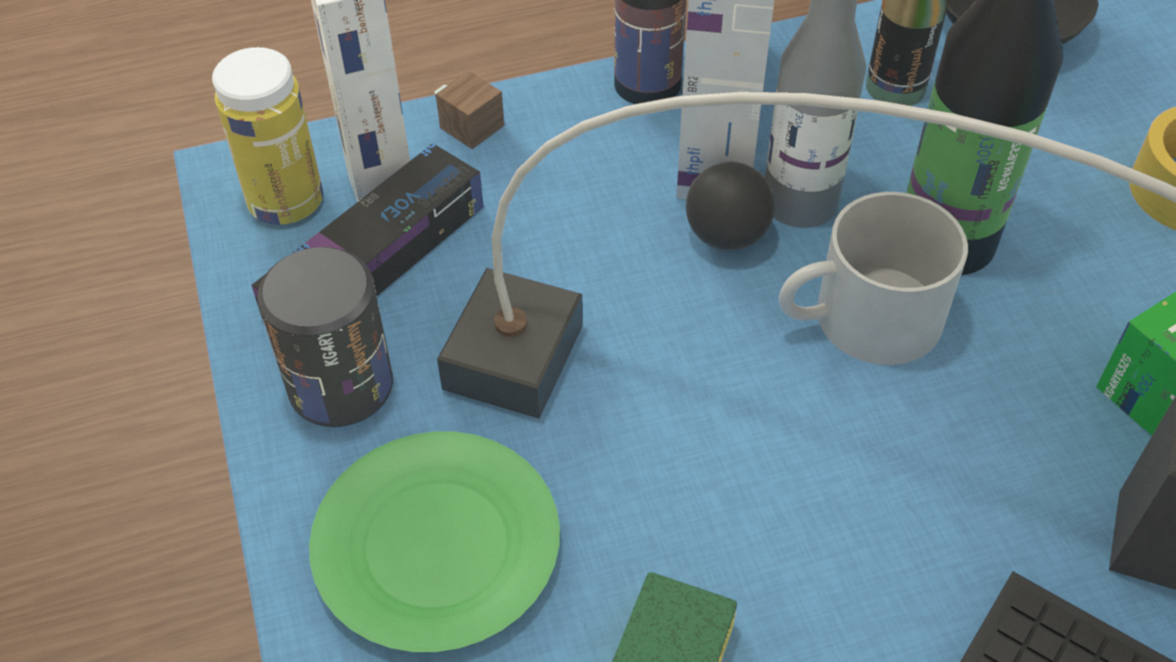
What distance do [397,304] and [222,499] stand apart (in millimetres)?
924

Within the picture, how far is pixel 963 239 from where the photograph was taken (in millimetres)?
905

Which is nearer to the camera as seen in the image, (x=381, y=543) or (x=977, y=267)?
(x=381, y=543)

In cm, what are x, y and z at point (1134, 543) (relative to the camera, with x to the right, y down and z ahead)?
(33.3, 13.0, 80.8)

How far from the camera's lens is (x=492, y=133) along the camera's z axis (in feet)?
3.58

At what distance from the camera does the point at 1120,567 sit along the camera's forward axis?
0.83 meters

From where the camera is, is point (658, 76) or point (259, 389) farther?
point (658, 76)

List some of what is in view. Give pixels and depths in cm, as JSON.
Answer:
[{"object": "jar", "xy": [268, 135], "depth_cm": 95.1}, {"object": "ball", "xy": [730, 206], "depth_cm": 95.9}]

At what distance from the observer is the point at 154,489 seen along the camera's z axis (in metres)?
1.81

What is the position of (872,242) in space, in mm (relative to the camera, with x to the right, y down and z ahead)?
(208, -65, 971)

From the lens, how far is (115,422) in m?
1.88

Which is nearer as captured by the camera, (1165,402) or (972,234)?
(1165,402)

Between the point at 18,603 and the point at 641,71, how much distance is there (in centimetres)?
114.0

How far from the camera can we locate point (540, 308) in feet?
3.03

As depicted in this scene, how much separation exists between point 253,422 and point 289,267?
0.13 metres

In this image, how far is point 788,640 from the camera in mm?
812

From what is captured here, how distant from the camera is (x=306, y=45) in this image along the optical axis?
2379mm

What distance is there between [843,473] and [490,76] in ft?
5.17
